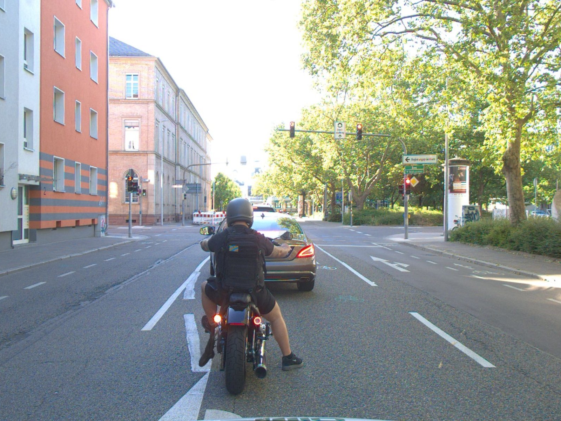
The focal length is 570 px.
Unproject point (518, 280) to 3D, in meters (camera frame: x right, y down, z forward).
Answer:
(5.53, 1.54, 13.26)

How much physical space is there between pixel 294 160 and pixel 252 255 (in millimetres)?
72319

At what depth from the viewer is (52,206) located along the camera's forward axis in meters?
22.8

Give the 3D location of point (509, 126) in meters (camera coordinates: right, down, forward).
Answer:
(7.70, -2.70, 19.17)

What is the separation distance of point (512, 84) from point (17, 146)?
54.2 feet

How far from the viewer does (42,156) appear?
21783 mm

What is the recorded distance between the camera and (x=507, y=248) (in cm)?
2059

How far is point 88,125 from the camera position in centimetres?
2761

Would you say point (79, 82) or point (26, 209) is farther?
point (79, 82)

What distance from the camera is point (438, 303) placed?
31.4 ft

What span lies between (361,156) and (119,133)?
70.7 ft

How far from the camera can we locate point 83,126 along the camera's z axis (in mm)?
26935

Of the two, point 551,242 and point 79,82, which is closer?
point 551,242

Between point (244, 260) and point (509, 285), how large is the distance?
30.0ft

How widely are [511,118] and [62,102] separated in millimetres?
18142

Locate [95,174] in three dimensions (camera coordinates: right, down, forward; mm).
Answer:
(-9628, -1763, 29281)

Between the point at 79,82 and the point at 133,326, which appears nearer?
the point at 133,326

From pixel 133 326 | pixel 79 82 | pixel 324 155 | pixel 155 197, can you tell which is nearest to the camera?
pixel 133 326

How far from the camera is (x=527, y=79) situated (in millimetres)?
21721

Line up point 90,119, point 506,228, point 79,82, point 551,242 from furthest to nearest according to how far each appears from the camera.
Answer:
1. point 90,119
2. point 79,82
3. point 506,228
4. point 551,242

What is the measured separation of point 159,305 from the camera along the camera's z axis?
909cm

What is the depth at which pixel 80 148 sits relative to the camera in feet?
86.3

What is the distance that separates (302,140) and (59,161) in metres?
48.6
